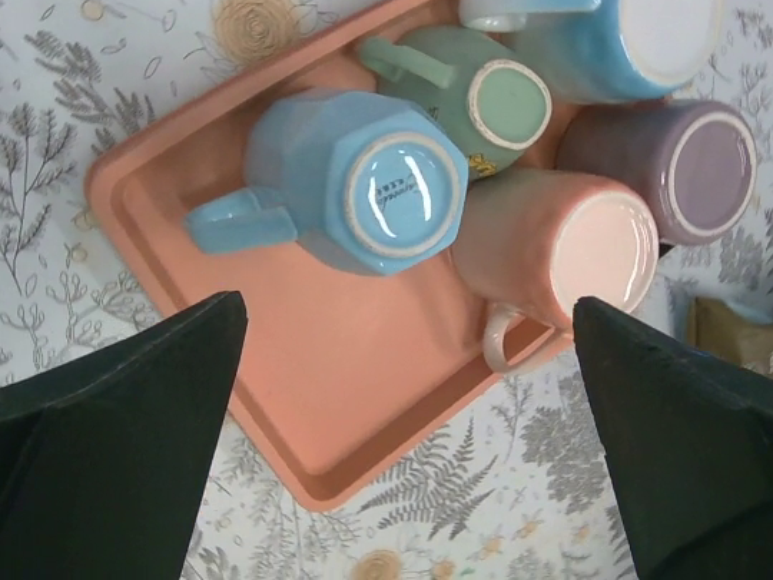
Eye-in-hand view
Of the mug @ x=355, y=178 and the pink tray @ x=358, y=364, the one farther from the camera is the pink tray.
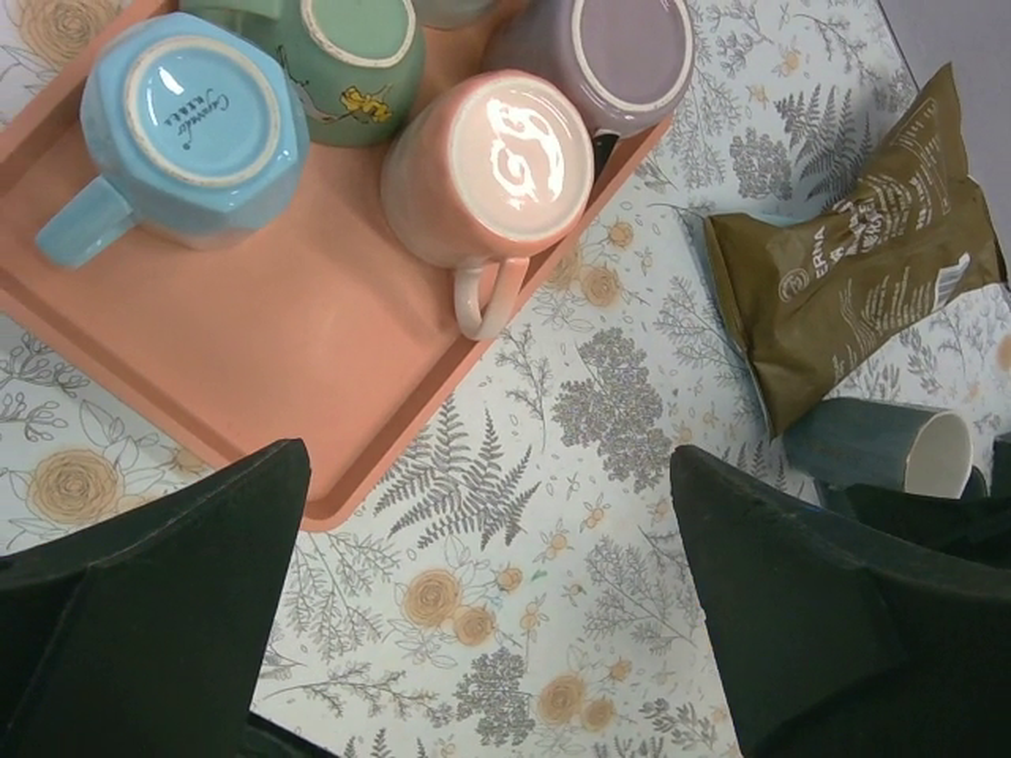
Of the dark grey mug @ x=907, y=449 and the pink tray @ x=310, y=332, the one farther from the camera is the dark grey mug.
